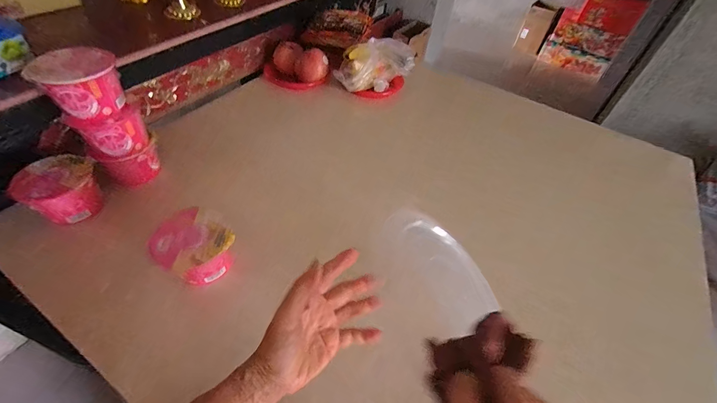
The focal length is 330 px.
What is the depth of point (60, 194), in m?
0.46
